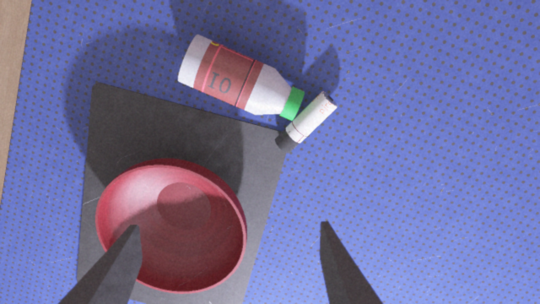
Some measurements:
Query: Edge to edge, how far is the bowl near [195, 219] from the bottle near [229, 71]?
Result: 7.2 cm
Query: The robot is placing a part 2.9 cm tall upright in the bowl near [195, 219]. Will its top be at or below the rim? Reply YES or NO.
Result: YES
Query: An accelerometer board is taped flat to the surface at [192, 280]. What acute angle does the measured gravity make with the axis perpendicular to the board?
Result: 77°
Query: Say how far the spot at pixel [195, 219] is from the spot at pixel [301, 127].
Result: 17.6 cm
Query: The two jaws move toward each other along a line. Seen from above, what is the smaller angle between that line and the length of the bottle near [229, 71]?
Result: 23°
